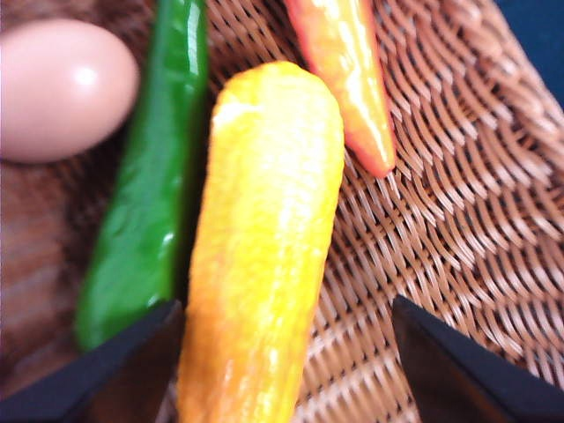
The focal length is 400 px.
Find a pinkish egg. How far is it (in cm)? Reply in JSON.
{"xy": [63, 88], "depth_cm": 13.6}
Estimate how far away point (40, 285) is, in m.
0.140
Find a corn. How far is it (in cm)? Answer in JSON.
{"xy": [265, 238], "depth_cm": 11.8}
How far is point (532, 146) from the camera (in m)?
0.131
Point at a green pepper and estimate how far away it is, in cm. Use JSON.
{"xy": [150, 194], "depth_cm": 13.1}
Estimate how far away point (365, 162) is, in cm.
16.5
